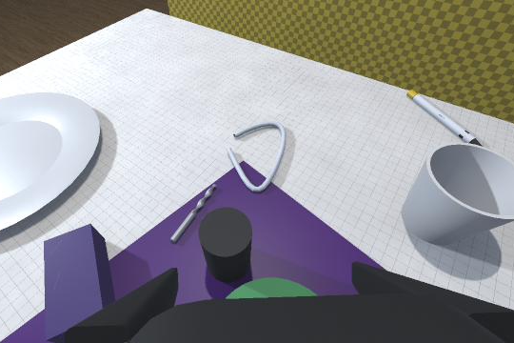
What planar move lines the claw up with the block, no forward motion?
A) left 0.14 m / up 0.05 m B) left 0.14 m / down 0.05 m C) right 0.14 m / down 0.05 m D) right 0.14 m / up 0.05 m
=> B) left 0.14 m / down 0.05 m
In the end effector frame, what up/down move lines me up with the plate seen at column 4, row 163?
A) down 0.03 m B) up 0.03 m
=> B) up 0.03 m
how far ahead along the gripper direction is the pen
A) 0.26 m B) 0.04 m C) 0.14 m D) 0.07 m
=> A) 0.26 m
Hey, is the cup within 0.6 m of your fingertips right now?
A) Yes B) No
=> A) Yes
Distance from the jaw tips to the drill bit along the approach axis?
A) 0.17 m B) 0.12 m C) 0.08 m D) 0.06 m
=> A) 0.17 m
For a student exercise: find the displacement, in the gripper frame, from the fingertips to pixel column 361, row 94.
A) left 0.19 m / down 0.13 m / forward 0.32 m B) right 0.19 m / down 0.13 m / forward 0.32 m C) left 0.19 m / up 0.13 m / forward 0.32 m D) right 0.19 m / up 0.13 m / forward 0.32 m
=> D) right 0.19 m / up 0.13 m / forward 0.32 m
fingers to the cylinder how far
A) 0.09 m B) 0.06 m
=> A) 0.09 m
